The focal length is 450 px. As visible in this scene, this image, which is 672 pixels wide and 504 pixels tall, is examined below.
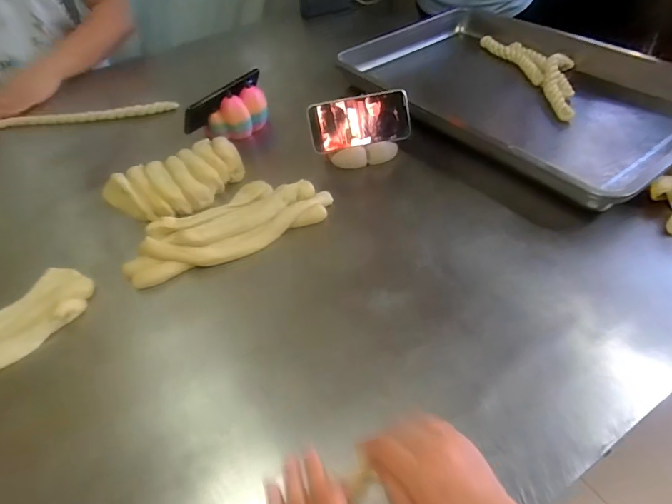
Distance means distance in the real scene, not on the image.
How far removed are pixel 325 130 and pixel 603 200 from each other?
39.2 centimetres

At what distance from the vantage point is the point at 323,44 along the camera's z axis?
1248 mm

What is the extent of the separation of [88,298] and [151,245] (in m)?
0.094

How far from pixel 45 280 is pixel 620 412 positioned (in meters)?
0.648

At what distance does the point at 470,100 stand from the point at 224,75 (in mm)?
642

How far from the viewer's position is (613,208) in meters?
0.595

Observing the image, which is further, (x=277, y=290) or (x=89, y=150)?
(x=89, y=150)

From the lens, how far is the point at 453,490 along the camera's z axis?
0.313 m

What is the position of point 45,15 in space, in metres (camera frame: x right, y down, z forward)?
(-0.641, -0.522, 0.985)

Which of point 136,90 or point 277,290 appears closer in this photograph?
point 277,290

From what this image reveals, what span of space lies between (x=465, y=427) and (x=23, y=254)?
2.042ft

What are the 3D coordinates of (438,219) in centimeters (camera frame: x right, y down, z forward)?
(13.5, -4.3, 58.5)

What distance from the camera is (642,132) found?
0.697 metres

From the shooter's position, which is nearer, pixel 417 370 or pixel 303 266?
pixel 417 370

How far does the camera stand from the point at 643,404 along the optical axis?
422 millimetres

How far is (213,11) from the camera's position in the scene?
1.559 metres

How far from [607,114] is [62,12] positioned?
1156 mm

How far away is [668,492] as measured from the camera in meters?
1.222

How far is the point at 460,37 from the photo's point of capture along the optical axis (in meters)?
1.035

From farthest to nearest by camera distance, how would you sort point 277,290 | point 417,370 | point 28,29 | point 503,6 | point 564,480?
point 503,6, point 28,29, point 277,290, point 417,370, point 564,480

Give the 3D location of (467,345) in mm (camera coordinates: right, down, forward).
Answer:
(136, 97, 461)

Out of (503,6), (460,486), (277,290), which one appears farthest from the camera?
(503,6)

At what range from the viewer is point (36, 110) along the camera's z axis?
916 mm
